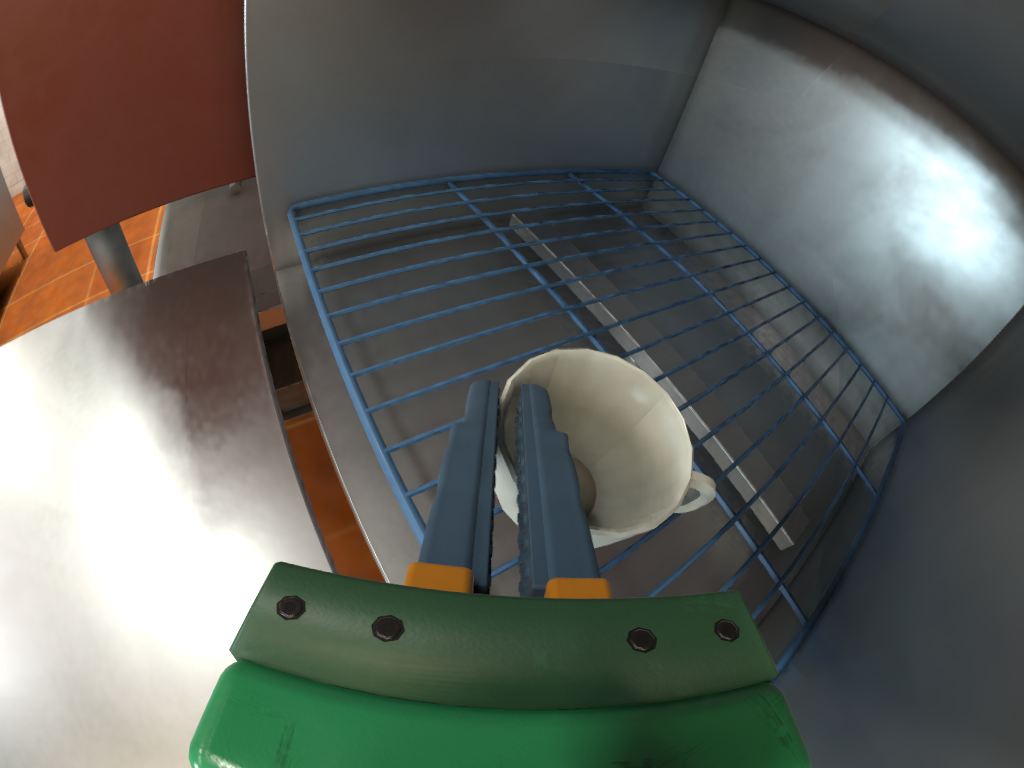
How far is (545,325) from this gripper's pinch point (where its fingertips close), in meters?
0.28

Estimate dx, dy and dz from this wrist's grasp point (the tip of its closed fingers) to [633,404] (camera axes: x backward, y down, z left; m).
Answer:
(-0.021, 0.003, -0.059)

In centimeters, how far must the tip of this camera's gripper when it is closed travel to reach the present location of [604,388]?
5.2

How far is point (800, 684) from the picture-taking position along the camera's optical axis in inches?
6.09

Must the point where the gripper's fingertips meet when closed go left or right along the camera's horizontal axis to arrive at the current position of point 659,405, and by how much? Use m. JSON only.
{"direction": "right", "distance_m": 0.068}

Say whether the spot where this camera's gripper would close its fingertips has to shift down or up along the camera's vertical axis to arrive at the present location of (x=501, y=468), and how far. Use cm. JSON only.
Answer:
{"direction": "down", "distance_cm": 2.4}

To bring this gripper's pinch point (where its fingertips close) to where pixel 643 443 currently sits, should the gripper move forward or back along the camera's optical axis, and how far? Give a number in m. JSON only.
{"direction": "forward", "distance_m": 0.022}

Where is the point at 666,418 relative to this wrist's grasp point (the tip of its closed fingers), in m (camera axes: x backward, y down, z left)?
(-0.007, 0.008, -0.070)

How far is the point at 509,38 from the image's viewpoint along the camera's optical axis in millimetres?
330

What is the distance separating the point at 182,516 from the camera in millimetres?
215

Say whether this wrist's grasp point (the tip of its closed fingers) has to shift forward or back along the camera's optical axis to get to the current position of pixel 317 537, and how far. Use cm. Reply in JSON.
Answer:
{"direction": "forward", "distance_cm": 7.1}

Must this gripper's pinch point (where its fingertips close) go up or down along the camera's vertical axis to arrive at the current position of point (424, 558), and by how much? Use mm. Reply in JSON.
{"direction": "down", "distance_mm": 28}

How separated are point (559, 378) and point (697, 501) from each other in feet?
0.28

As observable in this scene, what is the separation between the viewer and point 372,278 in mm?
315

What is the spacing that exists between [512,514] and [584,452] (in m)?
0.07

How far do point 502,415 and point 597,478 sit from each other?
0.08m

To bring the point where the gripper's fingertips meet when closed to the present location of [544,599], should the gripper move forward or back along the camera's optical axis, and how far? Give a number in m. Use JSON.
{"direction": "back", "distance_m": 0.110}

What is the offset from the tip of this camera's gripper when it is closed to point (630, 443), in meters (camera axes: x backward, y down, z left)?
(-0.030, 0.022, -0.060)

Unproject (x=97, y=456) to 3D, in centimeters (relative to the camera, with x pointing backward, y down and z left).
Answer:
(-21.1, 5.8, 33.3)

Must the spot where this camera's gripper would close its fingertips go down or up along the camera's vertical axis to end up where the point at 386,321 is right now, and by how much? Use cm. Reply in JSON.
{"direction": "up", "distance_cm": 6.9}
